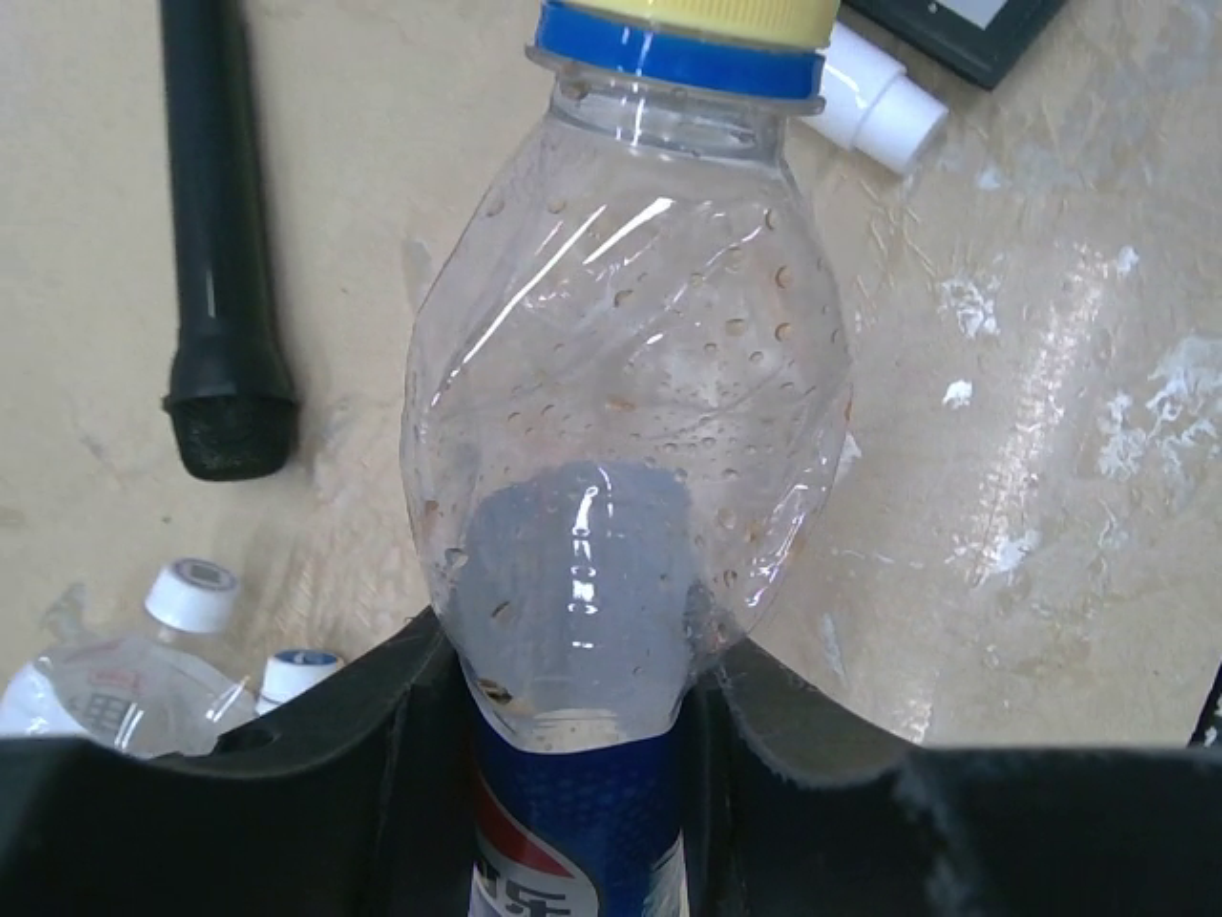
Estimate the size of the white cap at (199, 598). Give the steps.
Real size ≈ 2.9 cm
Edges: (157, 581), (231, 611)
Size in the image = √((231 − 157)² + (611 − 581)²) = 80 px
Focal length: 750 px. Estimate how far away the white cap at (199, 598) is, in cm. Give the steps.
Depth = focal length × real size ÷ size in the image = 750 × 2.9 ÷ 80 = 27.2 cm
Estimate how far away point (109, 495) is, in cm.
35.4
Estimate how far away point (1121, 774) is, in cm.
3.3
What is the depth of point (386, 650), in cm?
10.1
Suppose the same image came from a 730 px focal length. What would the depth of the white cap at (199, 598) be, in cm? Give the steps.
Depth = focal length × real size ÷ size in the image = 730 × 2.9 ÷ 80 = 26.5 cm
